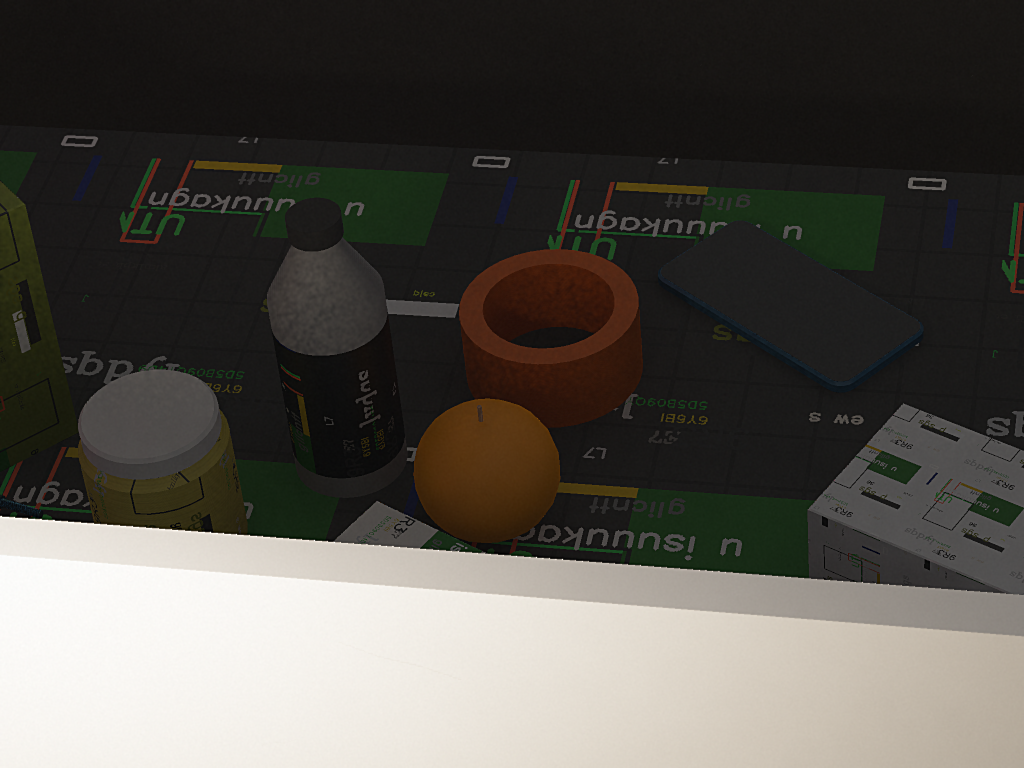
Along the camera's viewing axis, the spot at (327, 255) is 5ft out.
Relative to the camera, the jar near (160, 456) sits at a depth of 5ft.
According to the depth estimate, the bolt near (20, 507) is 6ft from the camera.
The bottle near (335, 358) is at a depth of 5ft.
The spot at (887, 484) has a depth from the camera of 5ft.
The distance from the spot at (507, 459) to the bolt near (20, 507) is 1ft.
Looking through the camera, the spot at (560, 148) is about 7ft away.
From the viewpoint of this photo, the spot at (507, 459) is 5ft away.
